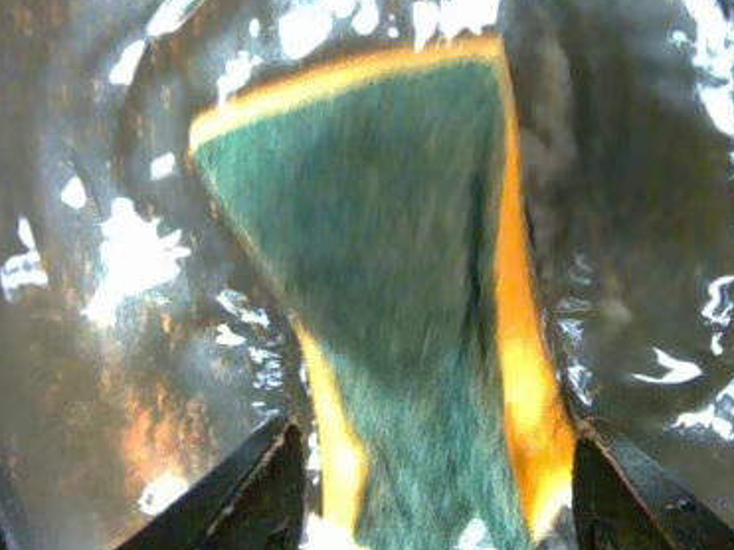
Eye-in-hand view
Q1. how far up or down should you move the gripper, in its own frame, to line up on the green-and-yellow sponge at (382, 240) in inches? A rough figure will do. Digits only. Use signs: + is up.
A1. 1

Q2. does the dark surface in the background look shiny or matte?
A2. shiny

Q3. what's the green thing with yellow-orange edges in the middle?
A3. it looks like a kitchen sponge with a green scrubbing side.

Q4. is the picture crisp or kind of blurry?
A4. kind of blurry and grainy

